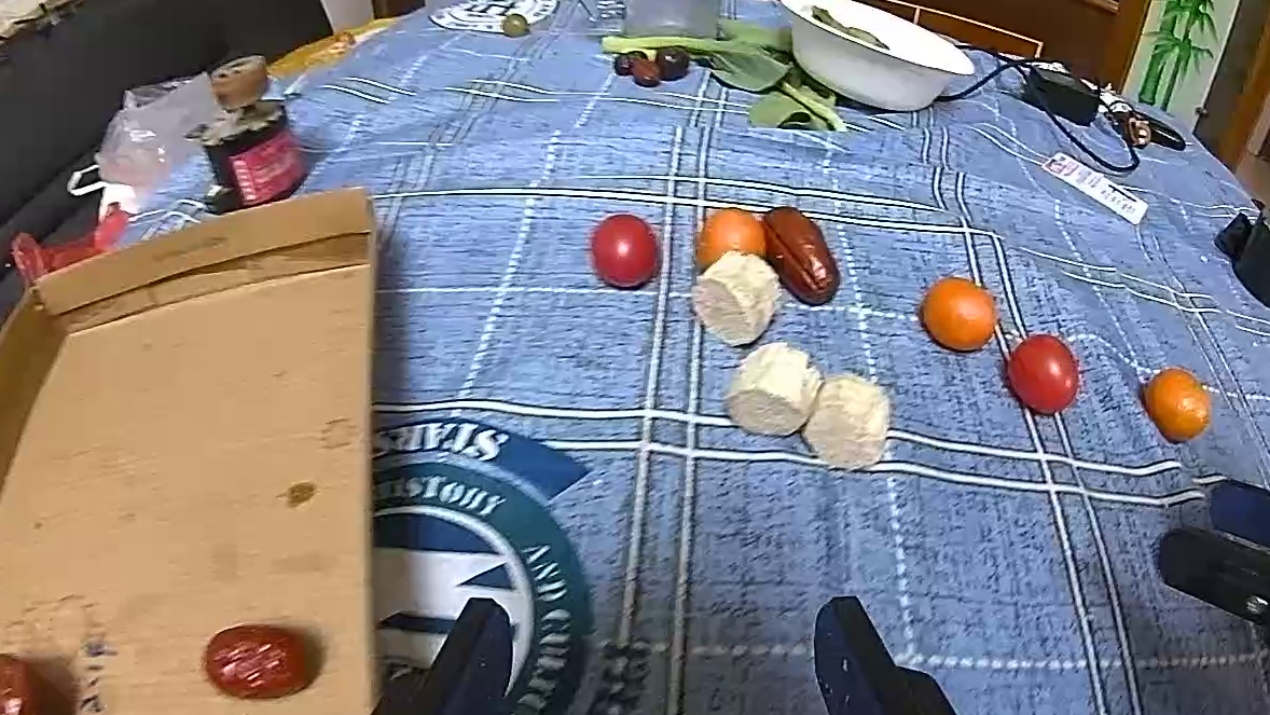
Width of the pale round slice located at (775, 387) please. In millimetres, please.
Answer:
around 28 mm
Depth comparison between the white bowl located at (912, 66) and the cardboard tray located at (152, 475): which is farther?
Answer:
the white bowl
Report the depth value at the pale round slice located at (775, 387). In millimetres, please.
Answer:
around 213 mm
